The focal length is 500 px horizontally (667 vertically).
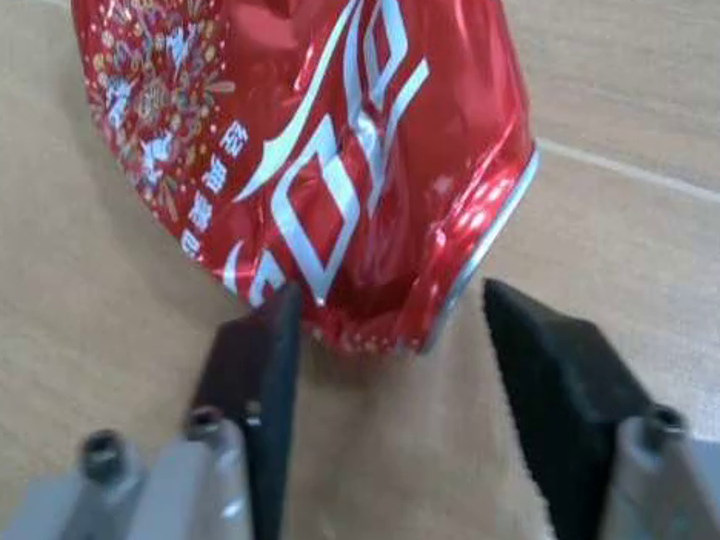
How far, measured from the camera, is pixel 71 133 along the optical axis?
17.4 centimetres

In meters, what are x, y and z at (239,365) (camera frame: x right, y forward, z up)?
(-0.024, 0.099, -0.014)

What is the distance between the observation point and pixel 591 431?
0.086m

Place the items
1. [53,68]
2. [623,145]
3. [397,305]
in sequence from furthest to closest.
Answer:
[53,68]
[623,145]
[397,305]

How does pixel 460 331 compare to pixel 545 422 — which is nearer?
pixel 545 422

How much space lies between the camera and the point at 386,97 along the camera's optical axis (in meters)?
0.123

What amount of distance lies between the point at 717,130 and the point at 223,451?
0.498ft

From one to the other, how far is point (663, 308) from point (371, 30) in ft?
0.313

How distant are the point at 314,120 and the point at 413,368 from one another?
0.059m

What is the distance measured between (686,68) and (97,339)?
0.625ft

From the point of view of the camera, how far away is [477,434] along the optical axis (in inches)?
5.38

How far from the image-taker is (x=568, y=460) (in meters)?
0.093

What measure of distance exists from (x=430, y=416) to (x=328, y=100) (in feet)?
0.232

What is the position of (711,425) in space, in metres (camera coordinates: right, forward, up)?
(0.090, 0.128, -0.030)

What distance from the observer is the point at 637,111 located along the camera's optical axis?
0.151 metres

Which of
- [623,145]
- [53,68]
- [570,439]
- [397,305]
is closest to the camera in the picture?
[570,439]

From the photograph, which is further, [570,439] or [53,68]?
[53,68]

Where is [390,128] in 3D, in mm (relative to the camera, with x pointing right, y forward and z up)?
(7, 123, 26)

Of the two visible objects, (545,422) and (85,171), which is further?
(85,171)

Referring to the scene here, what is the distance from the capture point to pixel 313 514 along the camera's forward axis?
0.135 m

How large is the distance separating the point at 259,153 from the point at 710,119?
130 mm

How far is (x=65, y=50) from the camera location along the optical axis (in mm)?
183

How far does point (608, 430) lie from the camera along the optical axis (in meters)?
0.086
